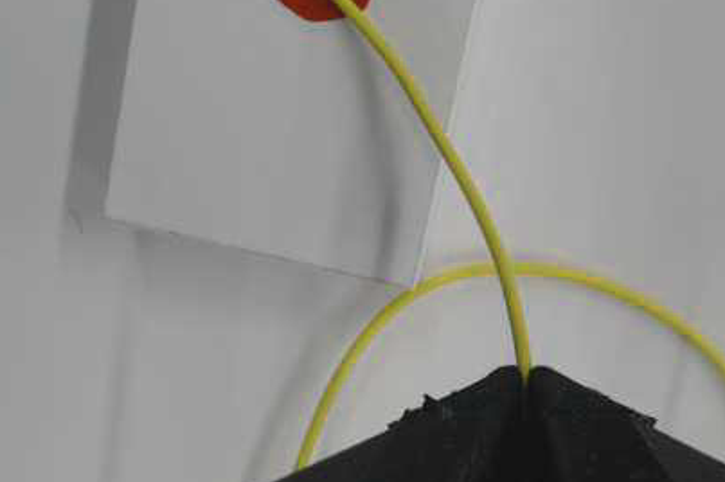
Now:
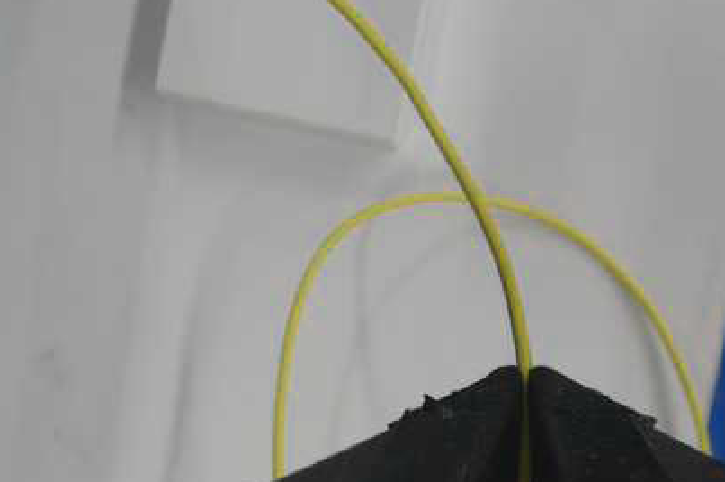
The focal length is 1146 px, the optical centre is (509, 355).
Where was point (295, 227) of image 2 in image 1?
[300, 354]
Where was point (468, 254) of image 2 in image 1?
hidden
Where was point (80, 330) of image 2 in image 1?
[29, 480]
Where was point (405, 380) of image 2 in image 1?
out of view
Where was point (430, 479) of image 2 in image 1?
on the gripper
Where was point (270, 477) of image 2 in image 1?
out of view
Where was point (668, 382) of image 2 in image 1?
out of view
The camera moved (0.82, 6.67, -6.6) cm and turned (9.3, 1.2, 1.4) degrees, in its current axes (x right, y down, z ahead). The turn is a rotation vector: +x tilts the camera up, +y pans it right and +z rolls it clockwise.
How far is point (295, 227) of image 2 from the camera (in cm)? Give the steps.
In image 1: (300, 354)
Lens distortion: small
With the camera's turn undone = (300, 354) rotated by (-9.3, -1.2, -1.4) degrees = (274, 548)
Disparity in y = 548 - 227 = 321 px
Pixels from centre = 548 - 355 = 193 px
Depth = (focal length * move down - pixels from centre * move ahead) / disparity = (1146 * 6.67 - 193 * (-6.6)) / 321 = (7643.82 - (-1273.8)) / 321 = 8917.62 / 321 = 27.8 cm
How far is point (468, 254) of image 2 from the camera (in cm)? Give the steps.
In image 1: hidden, so can't triangulate
Depth by eye ~ 28.4 cm
